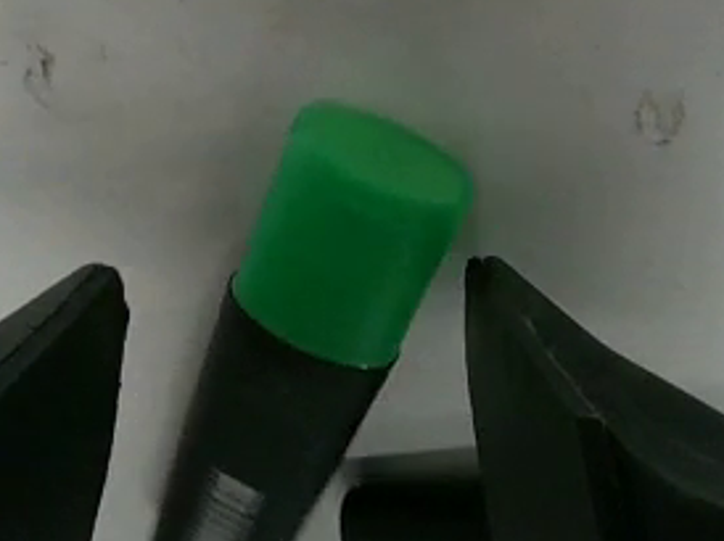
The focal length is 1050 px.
how far away is the barcode label at 228,510 from the camera in this shot
16.1 centimetres.
Edge to edge, how wide is the green cap?
2.4 centimetres.
Next, the distance between the barcode label at 228,510 and the green cap at 363,212.
6.0 centimetres.
